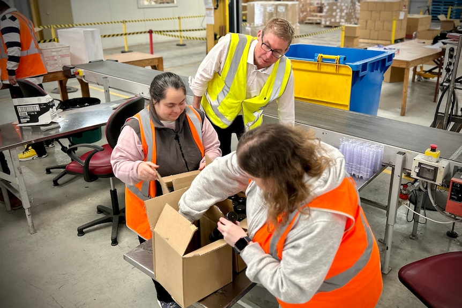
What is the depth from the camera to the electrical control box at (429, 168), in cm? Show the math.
Opposite edges: (412, 163), (447, 173)
Real size across the line of sight ~ 21.3 cm
Apparent size = sqrt((447 - 412)**2 + (173 - 163)**2) = 36 px
Focal length ~ 380 px
Depth = focal length * real size / apparent size = 380 * 21.3 / 36 = 224.8 cm
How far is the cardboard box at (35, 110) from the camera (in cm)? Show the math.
Opposite edges: (15, 112), (56, 106)
Real size across the line of sight ~ 35.3 cm
Apparent size = sqrt((56 - 15)**2 + (112 - 106)**2) = 41 px
Depth = focal length * real size / apparent size = 380 * 35.3 / 41 = 327.2 cm
